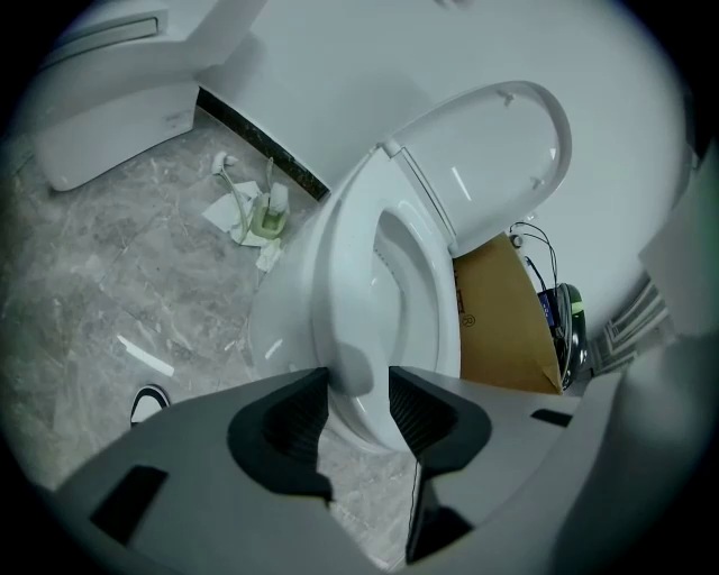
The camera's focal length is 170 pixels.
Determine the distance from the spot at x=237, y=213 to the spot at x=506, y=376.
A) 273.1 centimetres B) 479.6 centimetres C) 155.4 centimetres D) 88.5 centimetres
D
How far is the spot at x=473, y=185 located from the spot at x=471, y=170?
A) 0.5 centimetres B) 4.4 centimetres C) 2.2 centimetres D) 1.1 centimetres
B
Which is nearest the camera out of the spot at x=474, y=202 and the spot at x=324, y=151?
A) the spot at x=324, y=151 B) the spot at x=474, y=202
B
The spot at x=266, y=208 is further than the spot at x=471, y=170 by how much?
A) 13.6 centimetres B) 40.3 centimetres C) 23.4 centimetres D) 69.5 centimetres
A
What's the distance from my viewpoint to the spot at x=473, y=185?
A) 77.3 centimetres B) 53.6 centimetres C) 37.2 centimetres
C
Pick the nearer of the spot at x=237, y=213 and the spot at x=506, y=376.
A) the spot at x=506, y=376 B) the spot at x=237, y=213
A
